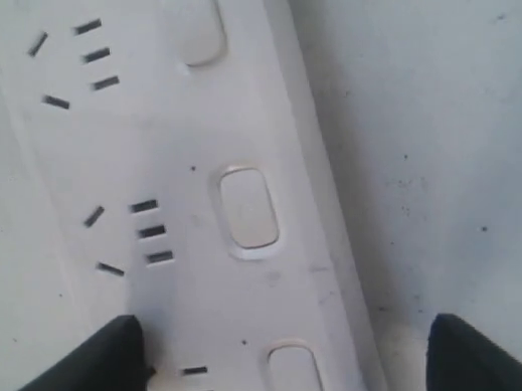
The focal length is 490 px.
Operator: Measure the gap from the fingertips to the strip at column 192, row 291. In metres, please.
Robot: ~0.027 m
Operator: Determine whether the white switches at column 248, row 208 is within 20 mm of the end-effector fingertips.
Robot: Nope
